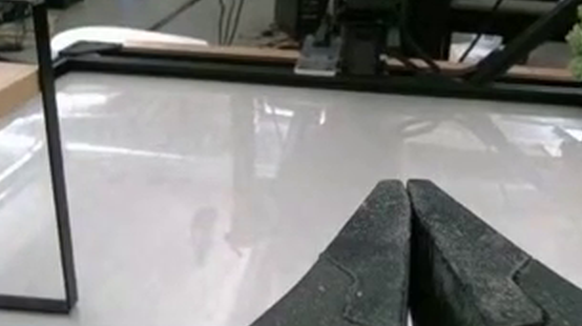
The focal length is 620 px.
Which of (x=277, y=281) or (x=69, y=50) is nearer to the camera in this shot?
(x=277, y=281)

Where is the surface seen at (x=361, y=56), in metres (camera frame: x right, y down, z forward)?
(0.088, -0.133, 0.756)

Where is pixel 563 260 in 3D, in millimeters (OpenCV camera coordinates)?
(192, 68, 424)

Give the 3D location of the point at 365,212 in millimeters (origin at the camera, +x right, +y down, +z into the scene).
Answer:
(11, 7, 92)

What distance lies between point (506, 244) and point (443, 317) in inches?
0.48

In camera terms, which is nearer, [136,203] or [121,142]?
[136,203]

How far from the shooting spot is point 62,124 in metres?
0.639

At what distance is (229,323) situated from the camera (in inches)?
14.52

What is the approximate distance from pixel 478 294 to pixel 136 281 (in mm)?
363

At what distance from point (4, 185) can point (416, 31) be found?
69.5 cm

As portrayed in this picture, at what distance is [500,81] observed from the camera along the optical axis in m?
0.756

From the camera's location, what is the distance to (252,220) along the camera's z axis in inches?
18.69

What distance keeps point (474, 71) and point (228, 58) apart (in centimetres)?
32.2

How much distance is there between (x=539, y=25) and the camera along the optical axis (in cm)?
70.6

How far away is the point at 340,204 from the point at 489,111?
0.966 feet

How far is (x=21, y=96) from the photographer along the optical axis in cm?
29.2

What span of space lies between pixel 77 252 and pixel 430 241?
15.34 inches

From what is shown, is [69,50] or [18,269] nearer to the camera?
[18,269]

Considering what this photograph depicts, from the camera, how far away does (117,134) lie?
2.021 ft

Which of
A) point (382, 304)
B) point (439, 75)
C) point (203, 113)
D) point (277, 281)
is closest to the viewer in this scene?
point (382, 304)

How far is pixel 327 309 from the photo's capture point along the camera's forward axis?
0.064m

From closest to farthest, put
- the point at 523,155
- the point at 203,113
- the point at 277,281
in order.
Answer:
the point at 277,281 < the point at 523,155 < the point at 203,113

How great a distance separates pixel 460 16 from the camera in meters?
1.005
